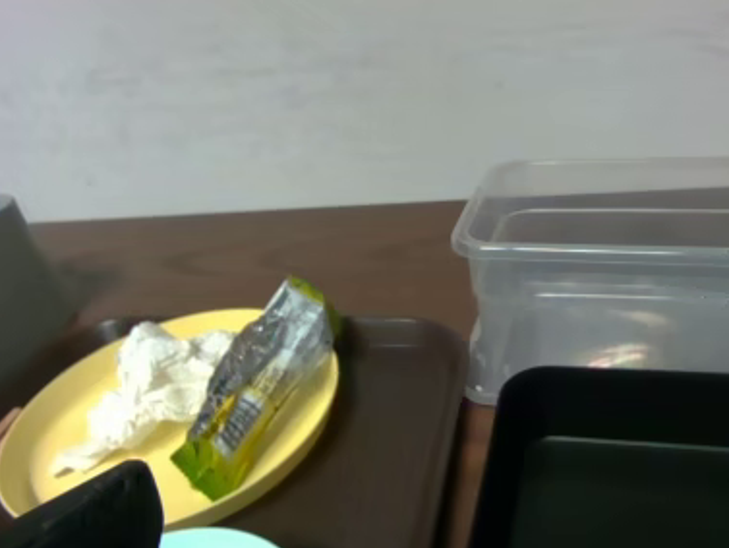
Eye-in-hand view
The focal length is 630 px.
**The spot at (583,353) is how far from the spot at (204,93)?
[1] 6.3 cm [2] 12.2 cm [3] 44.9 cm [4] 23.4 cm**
[3]

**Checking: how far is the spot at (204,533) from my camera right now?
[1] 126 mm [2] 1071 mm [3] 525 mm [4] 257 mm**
[4]

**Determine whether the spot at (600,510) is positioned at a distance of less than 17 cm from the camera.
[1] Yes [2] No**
[2]

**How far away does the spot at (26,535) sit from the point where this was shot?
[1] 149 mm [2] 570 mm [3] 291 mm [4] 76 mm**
[4]

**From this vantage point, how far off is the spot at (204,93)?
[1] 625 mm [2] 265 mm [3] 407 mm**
[1]

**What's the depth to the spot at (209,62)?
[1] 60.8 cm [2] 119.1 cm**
[1]

